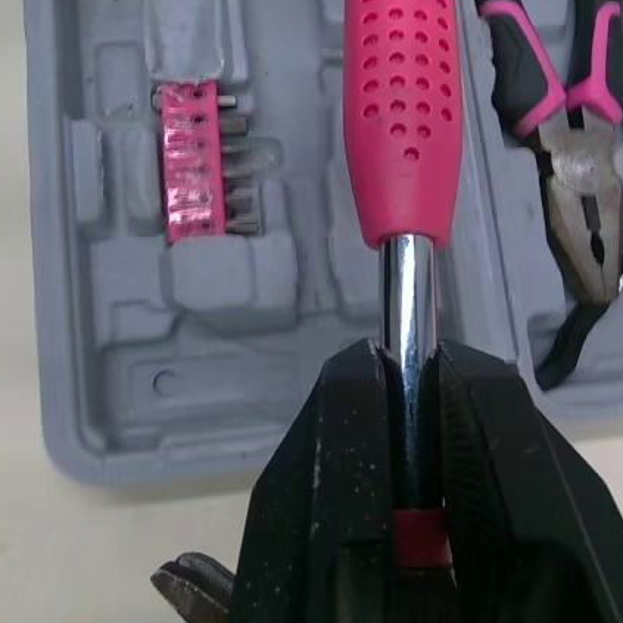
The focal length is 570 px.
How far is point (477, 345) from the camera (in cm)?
16.1
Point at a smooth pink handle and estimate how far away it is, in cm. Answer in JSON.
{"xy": [402, 105], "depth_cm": 10.1}
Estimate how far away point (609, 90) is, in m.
0.181
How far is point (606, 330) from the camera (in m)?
0.182
